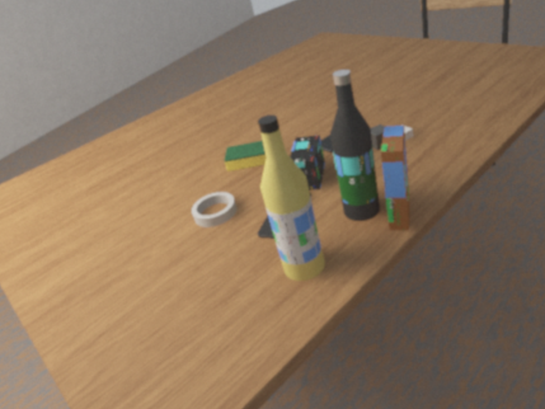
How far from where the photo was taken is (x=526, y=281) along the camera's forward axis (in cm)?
147.5

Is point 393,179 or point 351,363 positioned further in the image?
point 351,363

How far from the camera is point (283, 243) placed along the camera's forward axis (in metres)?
0.750

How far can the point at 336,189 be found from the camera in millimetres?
993

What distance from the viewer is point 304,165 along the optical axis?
0.976 metres

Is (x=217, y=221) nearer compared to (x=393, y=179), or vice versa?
(x=393, y=179)

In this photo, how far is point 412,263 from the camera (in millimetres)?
1663

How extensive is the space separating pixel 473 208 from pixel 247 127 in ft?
3.494

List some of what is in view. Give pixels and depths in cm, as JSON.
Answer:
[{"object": "bottle", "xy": [289, 207], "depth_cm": 70.0}, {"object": "sponge", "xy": [245, 155], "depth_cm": 114.6}, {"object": "box", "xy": [395, 178], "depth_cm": 76.7}]

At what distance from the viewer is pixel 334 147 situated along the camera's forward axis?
2.665 ft

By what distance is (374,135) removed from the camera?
1.071m

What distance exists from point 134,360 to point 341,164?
0.481 m

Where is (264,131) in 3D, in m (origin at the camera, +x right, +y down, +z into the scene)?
(-0.011, -0.109, 0.650)

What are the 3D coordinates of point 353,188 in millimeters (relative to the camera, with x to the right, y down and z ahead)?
(157, -31, 841)

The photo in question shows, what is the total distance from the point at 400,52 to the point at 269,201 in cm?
119.9

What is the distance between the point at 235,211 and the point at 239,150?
0.230 meters

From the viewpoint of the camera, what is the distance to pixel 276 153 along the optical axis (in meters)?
0.669
